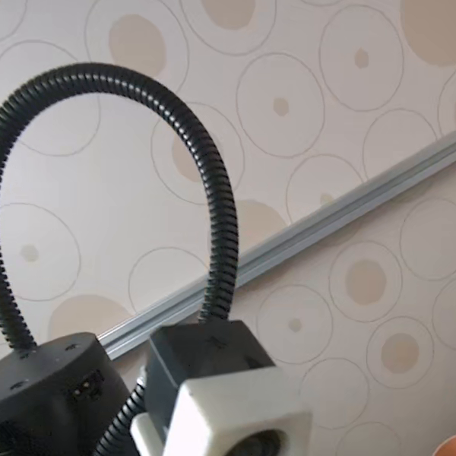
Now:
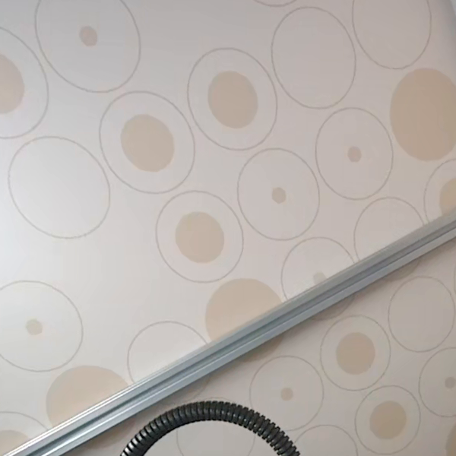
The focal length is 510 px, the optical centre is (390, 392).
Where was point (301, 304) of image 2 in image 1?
[307, 227]
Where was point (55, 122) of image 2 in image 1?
[37, 24]
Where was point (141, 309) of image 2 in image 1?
[140, 234]
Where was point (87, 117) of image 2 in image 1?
[70, 18]
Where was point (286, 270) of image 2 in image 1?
[291, 191]
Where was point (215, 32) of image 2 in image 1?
out of view
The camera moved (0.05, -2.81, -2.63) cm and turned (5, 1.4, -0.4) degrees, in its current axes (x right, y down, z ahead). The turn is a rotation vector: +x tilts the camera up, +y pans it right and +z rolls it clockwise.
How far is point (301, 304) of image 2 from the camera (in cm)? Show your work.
In image 1: (307, 227)
Lens distortion: small, but non-square pixels can throw off triangulation
Estimated depth ≈ 67.2 cm
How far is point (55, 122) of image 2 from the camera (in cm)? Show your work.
In image 1: (37, 24)
Lens distortion: small, but non-square pixels can throw off triangulation
Estimated depth ≈ 57.7 cm
